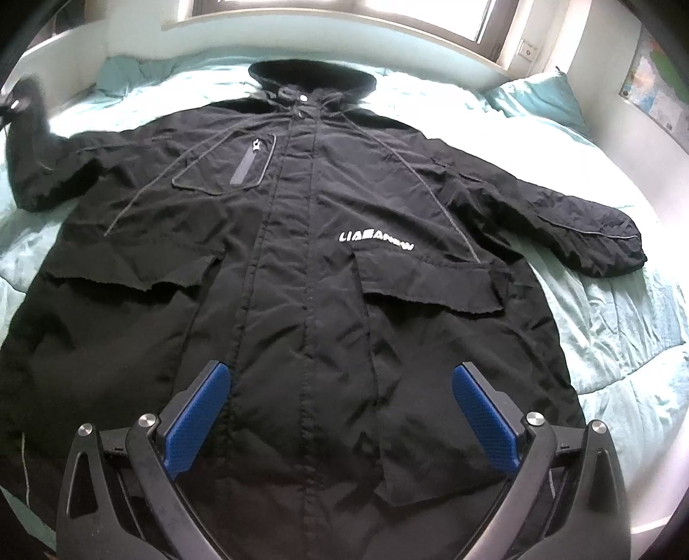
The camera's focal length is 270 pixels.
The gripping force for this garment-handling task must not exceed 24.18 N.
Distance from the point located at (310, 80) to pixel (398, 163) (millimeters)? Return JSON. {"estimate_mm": 332}
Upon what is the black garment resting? The black garment is resting on a bed with a pale teal cover.
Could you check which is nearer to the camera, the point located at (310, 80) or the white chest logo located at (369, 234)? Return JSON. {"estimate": "white chest logo"}
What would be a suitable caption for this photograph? A black jacket lies spread out in front of a two-fingered gripper with blue pads.
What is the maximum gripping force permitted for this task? The maximum permitted gripping force is 24.18 N.
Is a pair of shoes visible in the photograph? No, a pair of shoes is not visible in the photograph.
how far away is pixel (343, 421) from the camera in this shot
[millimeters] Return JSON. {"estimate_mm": 129}
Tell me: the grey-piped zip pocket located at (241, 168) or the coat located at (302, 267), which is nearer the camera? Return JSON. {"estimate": "coat"}
